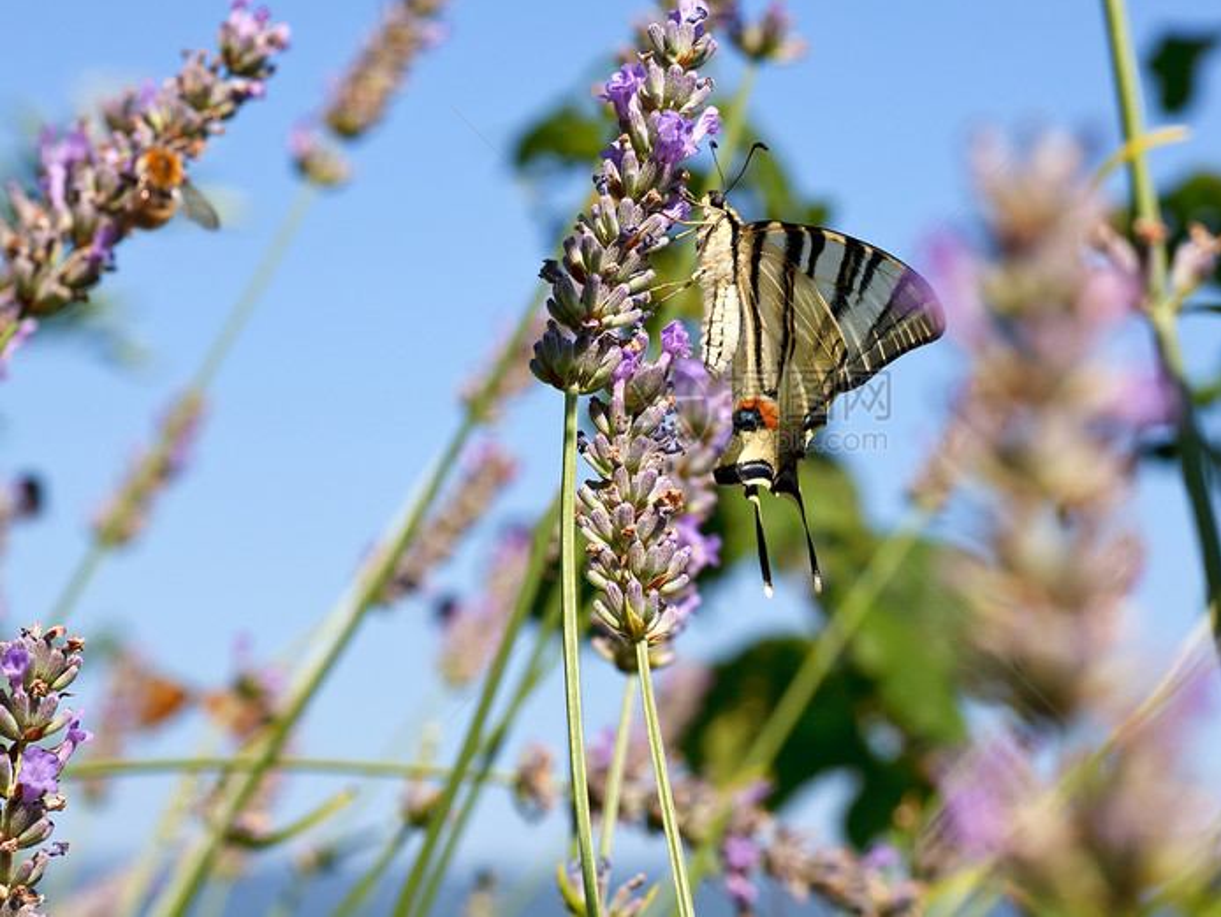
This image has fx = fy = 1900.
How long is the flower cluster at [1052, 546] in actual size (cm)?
8.0
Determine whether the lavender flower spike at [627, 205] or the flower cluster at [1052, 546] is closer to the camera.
flower cluster
